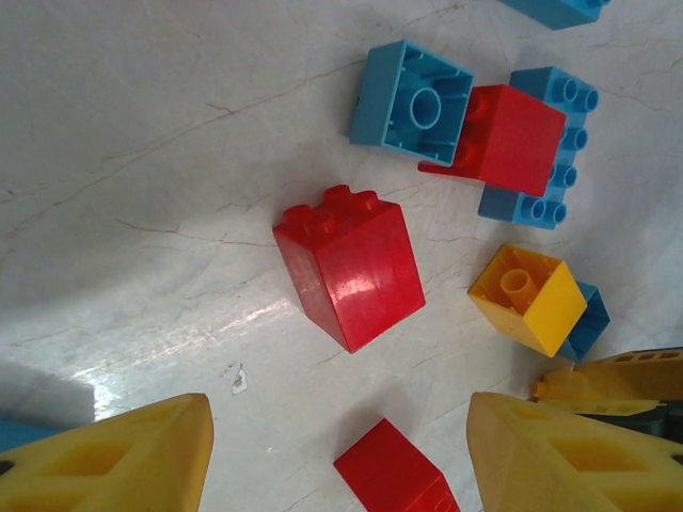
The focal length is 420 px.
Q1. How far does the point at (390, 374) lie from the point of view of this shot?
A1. 18.9 cm.

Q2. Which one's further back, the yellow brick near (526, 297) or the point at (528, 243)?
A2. The point at (528, 243).

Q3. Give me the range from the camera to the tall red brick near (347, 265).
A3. 12.2 cm.

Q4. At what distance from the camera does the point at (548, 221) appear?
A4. 18.4 cm.

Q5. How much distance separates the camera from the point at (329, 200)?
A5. 13.8 cm.

